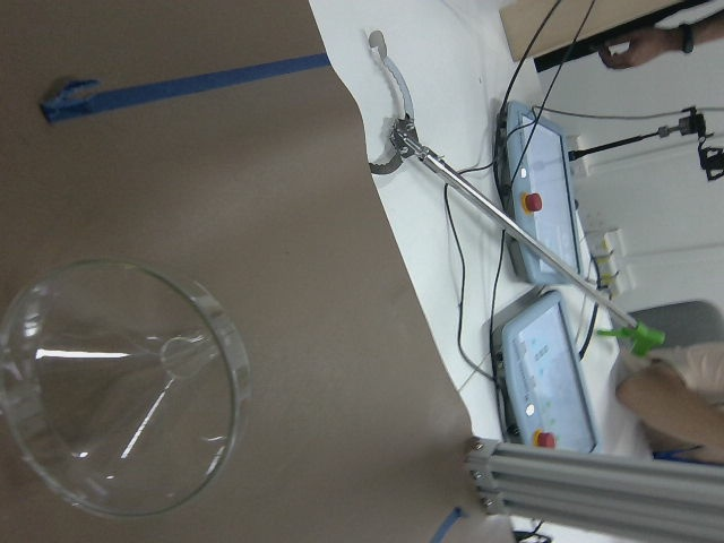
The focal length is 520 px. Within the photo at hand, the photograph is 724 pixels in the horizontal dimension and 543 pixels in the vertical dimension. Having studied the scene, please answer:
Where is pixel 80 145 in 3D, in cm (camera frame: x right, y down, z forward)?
(-14.3, -6.5, 26.7)

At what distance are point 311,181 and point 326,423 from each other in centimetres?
17.2

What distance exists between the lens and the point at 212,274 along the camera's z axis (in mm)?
313

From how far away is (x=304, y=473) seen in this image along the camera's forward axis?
34.5 cm

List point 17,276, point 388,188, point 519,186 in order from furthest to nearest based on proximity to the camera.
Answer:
1. point 519,186
2. point 388,188
3. point 17,276

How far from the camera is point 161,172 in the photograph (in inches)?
11.70

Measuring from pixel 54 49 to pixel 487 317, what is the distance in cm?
59.4

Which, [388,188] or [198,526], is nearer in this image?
[198,526]

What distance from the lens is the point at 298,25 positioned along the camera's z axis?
386 millimetres

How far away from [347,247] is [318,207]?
1.54 inches

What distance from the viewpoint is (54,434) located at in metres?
0.245

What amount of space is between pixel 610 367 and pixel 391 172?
0.683 metres

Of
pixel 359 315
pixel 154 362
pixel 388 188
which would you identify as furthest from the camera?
pixel 388 188

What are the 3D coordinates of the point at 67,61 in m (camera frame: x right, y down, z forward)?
(-0.150, -0.108, 0.266)

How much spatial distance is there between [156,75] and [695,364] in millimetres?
1056

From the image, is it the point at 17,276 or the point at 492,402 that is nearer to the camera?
the point at 17,276

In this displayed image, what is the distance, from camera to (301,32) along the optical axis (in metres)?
0.389

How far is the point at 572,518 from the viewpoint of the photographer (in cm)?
43.9

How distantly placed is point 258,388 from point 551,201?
0.680 metres

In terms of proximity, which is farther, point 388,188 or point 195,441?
point 388,188

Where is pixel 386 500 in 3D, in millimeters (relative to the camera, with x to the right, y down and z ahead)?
(18, 171, 396)

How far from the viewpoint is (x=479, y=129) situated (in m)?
0.775

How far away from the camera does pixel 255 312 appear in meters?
0.332
